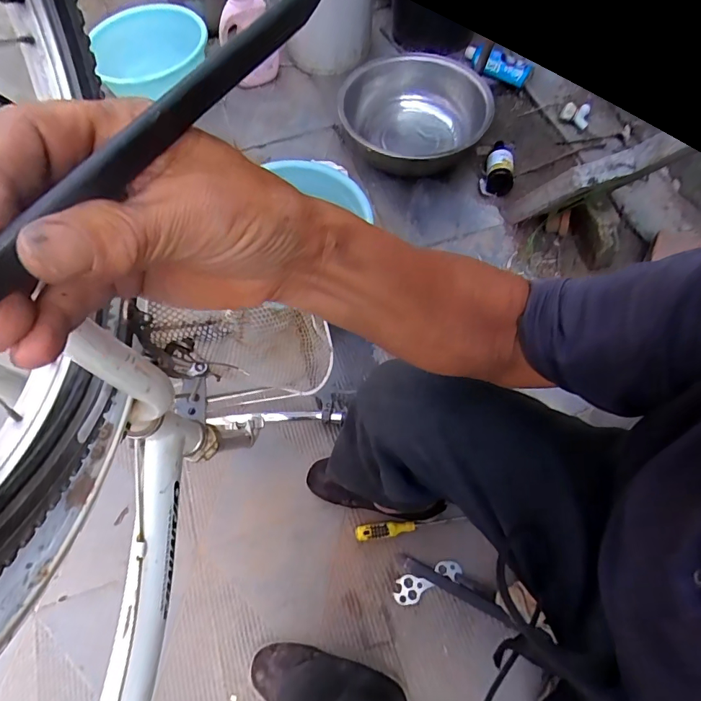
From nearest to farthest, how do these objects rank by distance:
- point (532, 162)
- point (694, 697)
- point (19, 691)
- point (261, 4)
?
1. point (694, 697)
2. point (19, 691)
3. point (261, 4)
4. point (532, 162)

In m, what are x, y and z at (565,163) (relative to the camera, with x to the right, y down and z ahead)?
(0.530, -0.462, 1.071)

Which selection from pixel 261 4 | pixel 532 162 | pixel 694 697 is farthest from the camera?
pixel 532 162

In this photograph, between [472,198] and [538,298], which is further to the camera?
[472,198]

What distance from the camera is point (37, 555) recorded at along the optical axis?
27.2 centimetres

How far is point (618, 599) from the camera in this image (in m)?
0.33

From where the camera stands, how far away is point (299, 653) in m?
0.71

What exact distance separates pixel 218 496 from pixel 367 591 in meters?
0.33

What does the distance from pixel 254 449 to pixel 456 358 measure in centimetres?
61.7

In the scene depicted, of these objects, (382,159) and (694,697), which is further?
(382,159)

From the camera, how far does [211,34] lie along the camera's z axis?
3.862 ft

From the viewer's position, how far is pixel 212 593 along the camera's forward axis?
0.78 metres

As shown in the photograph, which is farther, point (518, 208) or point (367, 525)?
point (518, 208)

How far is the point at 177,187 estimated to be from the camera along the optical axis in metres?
0.14

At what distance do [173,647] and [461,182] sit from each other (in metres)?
1.16

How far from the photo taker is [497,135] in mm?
1081

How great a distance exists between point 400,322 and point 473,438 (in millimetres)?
174

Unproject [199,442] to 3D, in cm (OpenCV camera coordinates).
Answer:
(-17.5, 10.7, 50.3)

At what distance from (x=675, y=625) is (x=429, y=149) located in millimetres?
1197

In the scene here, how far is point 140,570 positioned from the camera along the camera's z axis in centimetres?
37.7

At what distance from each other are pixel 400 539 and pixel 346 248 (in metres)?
0.70

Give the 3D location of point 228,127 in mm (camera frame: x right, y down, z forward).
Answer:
(-349, -638, 1239)

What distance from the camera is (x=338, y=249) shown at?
214 millimetres
